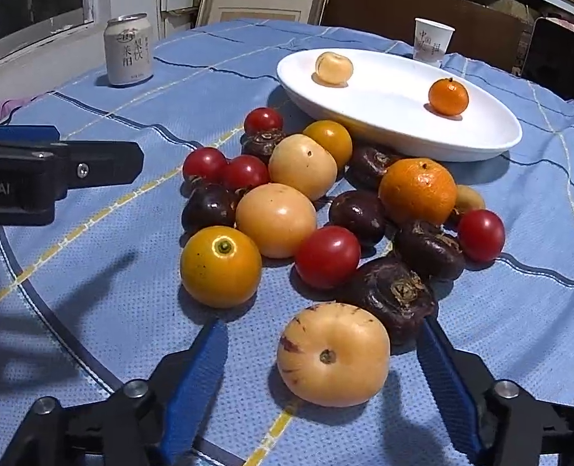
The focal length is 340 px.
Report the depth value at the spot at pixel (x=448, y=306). 160 millimetres
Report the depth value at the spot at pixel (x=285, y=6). 1266 millimetres
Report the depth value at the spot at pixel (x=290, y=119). 302 millimetres
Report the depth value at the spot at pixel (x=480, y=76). 527 millimetres
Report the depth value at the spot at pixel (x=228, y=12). 1370 millimetres
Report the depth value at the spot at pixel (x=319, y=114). 251 millimetres
